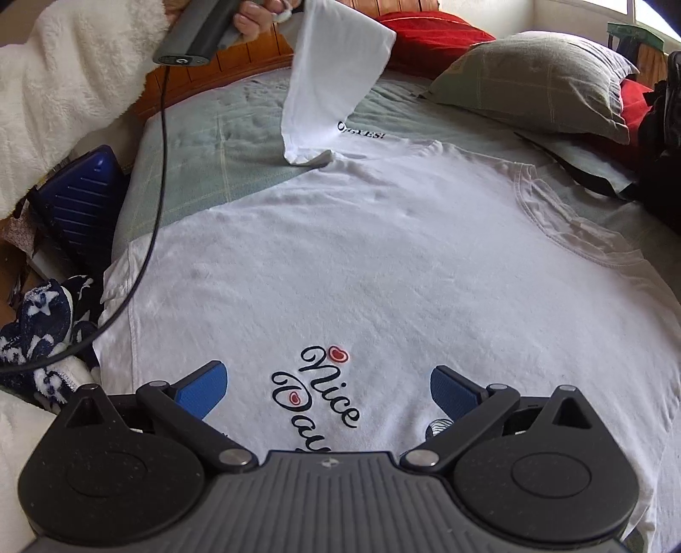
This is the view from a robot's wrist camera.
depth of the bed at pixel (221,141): 19.7in
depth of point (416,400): 6.8in
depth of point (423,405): 6.7in
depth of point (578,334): 6.9in
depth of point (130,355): 8.9in
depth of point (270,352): 8.3in
